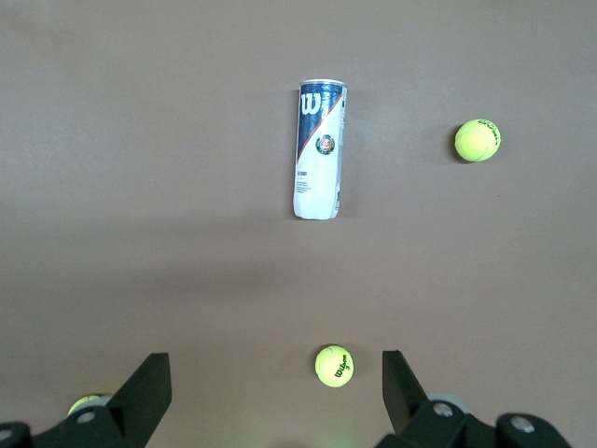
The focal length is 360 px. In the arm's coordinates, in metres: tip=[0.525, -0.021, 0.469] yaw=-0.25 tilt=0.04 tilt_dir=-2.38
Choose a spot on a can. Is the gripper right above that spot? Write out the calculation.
Can: pixel (322, 97)
Going straight down, the gripper lands at: (297, 219)
Offset right in the image ≈ 0.041 m
Offset up in the image ≈ 0.191 m
Image right, in the arm's axes = (cos(yaw), sin(yaw)) = (cos(-0.25), sin(-0.25)) = (0.969, -0.247)
Image up, in the arm's axes = (-sin(yaw), cos(yaw)) = (0.247, 0.969)
Move = offset right × image right + offset up × image up = 0.041 × (0.969, -0.247) + 0.191 × (0.247, 0.969) = (0.087, 0.175) m
Target = tip + move = (0.525, -0.021) + (0.087, 0.175) = (0.612, 0.154) m
Distance to move = √(0.087² + 0.175²) = 0.195 m
Lined up (within 0.02 m)? 0.195 ≥ 0.02, so no
